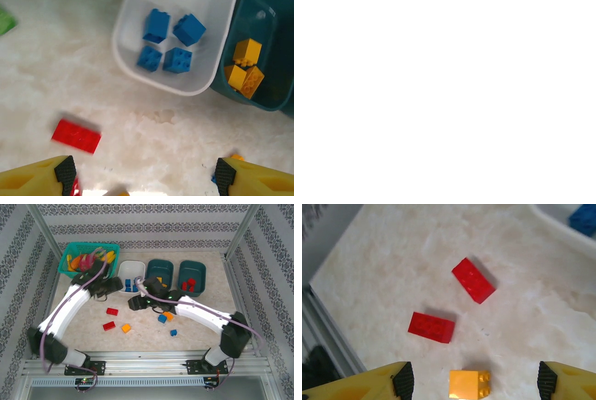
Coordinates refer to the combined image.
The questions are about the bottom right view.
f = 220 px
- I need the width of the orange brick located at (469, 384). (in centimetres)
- The orange brick located at (469, 384): about 3.2 cm.
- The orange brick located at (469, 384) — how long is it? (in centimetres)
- close to 4.9 cm
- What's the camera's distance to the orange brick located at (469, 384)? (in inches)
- I'd say 9.8 in.
